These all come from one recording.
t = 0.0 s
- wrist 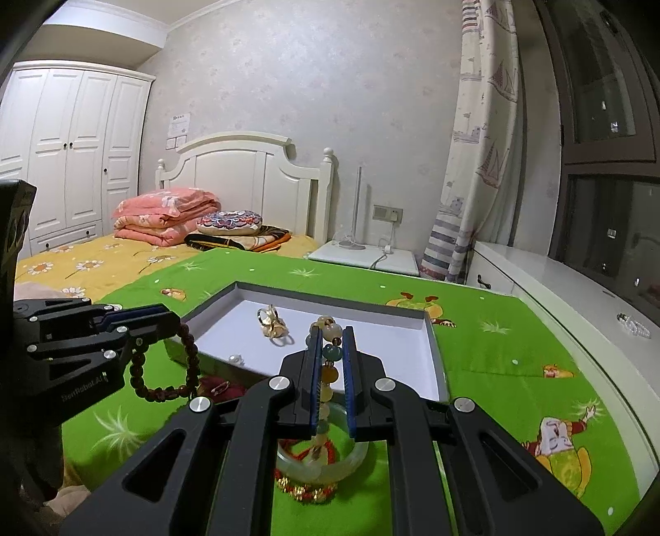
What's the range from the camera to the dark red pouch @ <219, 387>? ~20.3 centimetres
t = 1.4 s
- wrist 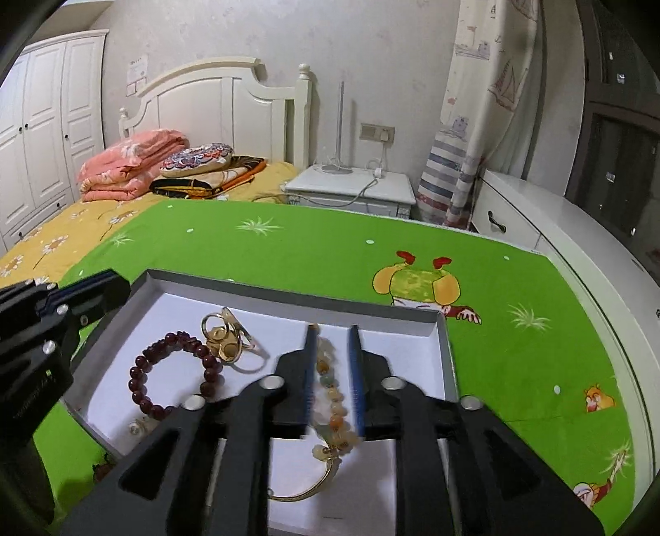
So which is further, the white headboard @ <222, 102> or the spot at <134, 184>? the white headboard @ <222, 102>
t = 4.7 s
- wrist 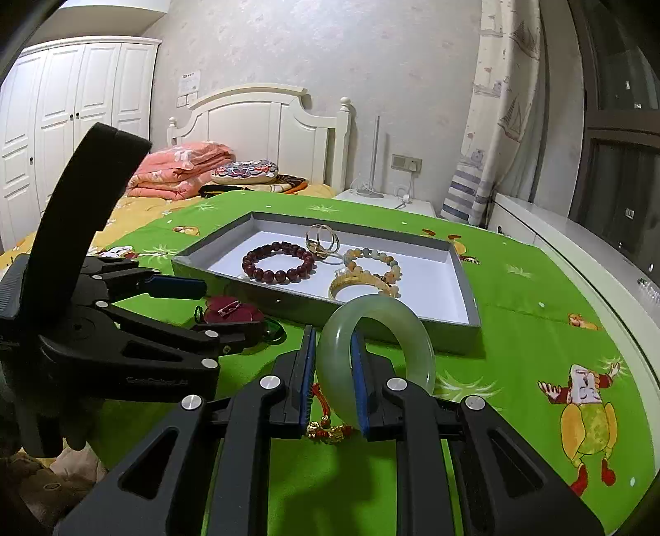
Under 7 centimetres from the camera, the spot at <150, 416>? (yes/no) no
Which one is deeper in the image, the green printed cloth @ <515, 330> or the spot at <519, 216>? the spot at <519, 216>
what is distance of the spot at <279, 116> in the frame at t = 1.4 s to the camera ~112.5 centimetres
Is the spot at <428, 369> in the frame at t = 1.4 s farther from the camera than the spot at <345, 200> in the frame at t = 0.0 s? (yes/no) no
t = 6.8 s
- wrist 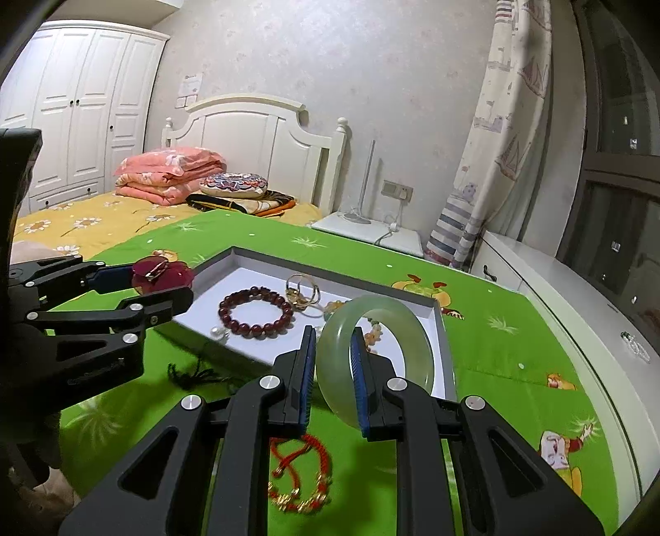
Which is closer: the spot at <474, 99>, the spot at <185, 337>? the spot at <185, 337>
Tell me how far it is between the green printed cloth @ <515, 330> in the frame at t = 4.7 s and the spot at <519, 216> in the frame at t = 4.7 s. ~57.3 centimetres
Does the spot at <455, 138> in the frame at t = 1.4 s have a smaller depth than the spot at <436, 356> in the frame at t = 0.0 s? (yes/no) no
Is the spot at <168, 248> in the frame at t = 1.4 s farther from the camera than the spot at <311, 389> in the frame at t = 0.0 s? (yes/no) yes
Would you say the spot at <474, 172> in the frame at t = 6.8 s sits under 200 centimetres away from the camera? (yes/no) yes
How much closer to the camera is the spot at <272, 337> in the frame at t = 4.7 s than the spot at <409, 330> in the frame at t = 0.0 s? 14.8 centimetres
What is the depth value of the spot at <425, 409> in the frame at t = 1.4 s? ~6.3 centimetres
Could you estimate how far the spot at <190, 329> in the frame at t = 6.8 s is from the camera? ~18.5 centimetres
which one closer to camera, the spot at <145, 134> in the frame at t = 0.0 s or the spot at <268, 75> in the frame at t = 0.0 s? the spot at <268, 75> in the frame at t = 0.0 s
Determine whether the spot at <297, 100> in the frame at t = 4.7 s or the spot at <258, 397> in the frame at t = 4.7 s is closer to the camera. the spot at <258, 397> in the frame at t = 4.7 s
